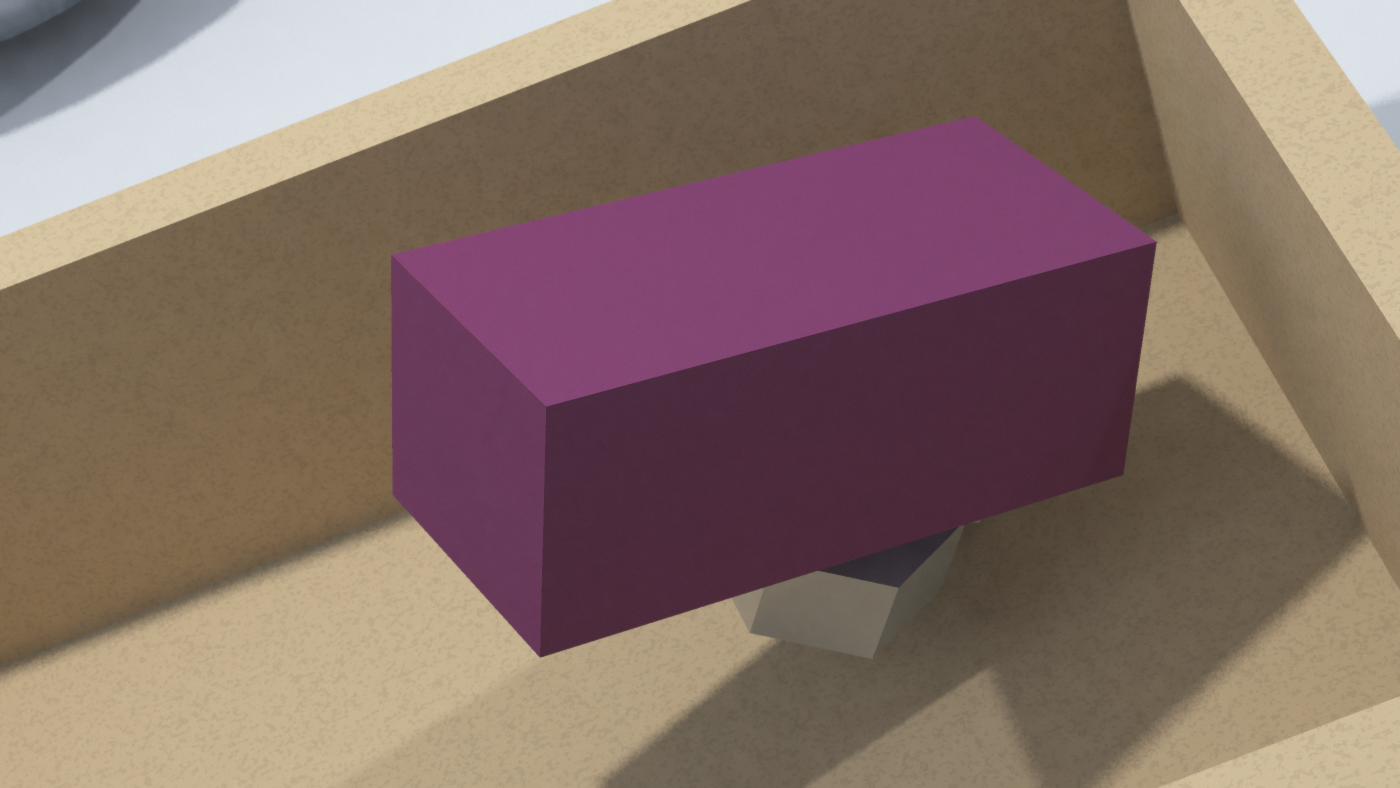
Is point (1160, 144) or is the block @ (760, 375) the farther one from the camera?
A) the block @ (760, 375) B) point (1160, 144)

B

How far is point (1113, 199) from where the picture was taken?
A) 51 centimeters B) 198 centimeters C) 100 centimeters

A

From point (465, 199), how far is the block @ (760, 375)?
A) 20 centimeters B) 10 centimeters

B

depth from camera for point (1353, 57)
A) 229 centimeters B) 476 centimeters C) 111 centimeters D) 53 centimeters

D

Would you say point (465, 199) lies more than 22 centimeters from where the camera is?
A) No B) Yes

B

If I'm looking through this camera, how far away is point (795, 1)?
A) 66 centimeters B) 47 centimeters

B

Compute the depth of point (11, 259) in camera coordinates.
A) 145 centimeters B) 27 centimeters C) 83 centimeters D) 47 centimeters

D

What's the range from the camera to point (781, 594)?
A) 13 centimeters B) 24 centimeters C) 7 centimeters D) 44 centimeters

D

